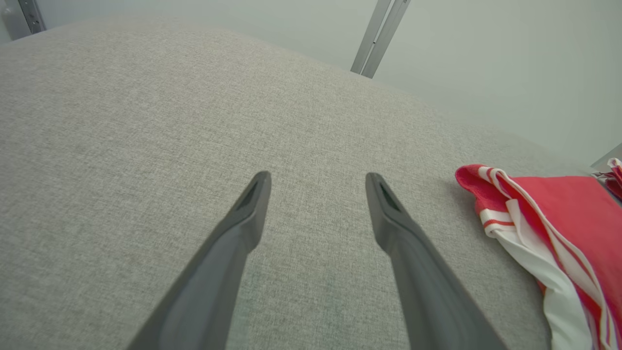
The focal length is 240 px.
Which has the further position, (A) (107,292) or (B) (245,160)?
(B) (245,160)

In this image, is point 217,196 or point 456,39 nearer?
point 217,196

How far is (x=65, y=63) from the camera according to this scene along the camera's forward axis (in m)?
0.22

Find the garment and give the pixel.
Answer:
(559, 219)

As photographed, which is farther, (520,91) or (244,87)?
(520,91)

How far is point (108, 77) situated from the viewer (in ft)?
0.71

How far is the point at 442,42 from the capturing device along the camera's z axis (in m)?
0.65

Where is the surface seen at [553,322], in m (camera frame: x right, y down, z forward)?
(0.184, 0.118, 0.166)

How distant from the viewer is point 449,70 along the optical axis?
0.70 metres

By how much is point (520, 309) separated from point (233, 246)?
22.2 cm

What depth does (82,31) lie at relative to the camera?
273mm

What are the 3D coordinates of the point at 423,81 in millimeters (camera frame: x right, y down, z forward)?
(350, -266, 731)

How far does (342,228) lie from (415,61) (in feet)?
2.27

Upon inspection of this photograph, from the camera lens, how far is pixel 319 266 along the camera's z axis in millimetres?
152

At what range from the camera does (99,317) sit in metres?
0.11

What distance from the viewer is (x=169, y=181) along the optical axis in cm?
16.2

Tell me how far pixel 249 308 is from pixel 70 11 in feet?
3.46

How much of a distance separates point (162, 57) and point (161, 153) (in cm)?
15.5
